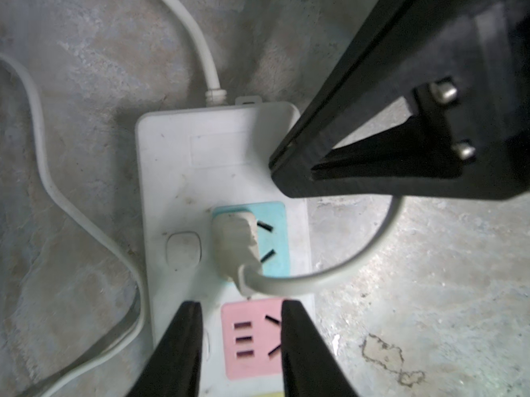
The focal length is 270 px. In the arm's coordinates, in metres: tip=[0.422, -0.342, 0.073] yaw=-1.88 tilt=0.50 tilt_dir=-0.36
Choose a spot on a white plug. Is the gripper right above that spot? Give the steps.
White plug: at (234, 245)
Where the gripper would land: (240, 279)
Gap right in the image ~ -0.004 m
Gap up in the image ~ 0.018 m
Image right, in the arm's axes = (cos(yaw), sin(yaw)) = (cos(-1.88), sin(-1.88)) = (-0.304, -0.953)
Image up, in the arm's axes = (-sin(yaw), cos(yaw)) = (0.953, -0.304)
Move = gap right * image right + gap up * image up = -0.004 * (-0.304, -0.953) + 0.018 * (0.953, -0.304) = (0.018, -0.002) m
New position = tip + move = (0.422, -0.342) + (0.018, -0.002) = (0.440, -0.344) m
Length of the move = sqrt(0.018**2 + (-0.002)**2) = 0.018 m
Lined up (within 0.02 m)? 0.018 < 0.02, so yes
